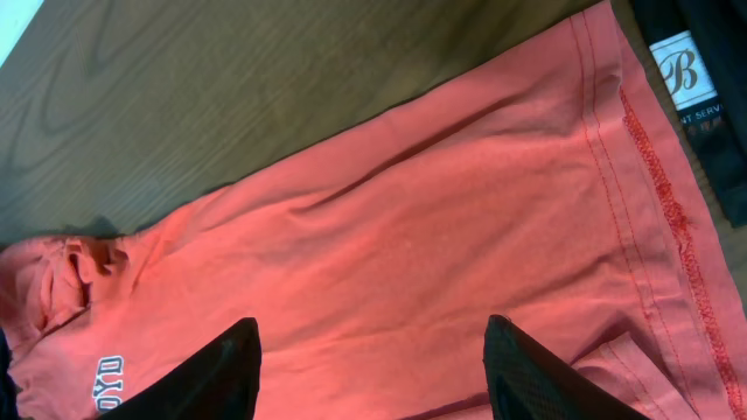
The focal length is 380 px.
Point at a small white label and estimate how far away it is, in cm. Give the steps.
Position in the image: (675, 53)
Opposite edges: (668, 37), (697, 102)
Apparent size = √((697 - 668)² + (102 - 37)²) = 71 px
True size ≈ 3.6 cm
Distance from the camera = focal length · true size / apparent size = 380 · 3.6 / 71 = 19.3 cm
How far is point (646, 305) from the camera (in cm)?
20.3
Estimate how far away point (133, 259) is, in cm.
36.0
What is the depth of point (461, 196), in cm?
23.9
